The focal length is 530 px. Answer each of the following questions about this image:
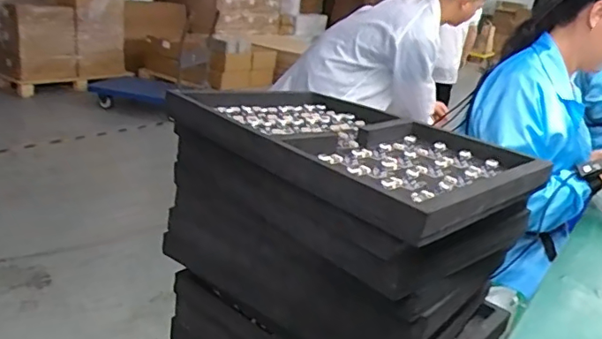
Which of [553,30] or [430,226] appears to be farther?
[553,30]

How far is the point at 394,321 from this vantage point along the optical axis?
58.7 cm

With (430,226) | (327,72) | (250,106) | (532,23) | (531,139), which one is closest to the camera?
(430,226)

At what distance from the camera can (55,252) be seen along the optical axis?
1.868 meters

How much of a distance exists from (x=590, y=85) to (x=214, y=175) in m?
1.958

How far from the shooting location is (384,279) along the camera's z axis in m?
0.542

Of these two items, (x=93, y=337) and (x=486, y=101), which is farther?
(x=93, y=337)

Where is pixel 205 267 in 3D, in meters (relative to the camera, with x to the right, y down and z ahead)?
(-0.142, 0.146, 0.792)

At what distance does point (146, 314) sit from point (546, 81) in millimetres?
1316

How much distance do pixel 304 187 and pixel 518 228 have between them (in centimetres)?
30.1

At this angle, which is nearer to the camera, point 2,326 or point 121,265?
point 2,326

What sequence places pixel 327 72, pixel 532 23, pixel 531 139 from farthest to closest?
1. pixel 327 72
2. pixel 532 23
3. pixel 531 139

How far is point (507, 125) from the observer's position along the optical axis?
3.618ft

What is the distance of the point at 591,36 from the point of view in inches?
45.82

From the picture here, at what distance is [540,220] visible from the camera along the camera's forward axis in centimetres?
109.5

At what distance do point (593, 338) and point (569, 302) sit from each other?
89 millimetres

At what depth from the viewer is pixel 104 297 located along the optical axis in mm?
1770

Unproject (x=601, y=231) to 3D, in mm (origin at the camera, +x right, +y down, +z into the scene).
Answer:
(619, 128, 1101)

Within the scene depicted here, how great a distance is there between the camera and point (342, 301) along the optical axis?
0.632m

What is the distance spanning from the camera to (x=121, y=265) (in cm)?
189.1

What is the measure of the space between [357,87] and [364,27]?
0.689 feet

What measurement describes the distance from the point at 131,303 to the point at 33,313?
0.963 ft

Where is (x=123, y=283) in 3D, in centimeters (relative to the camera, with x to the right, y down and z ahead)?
(-60.8, 39.1, 182.6)
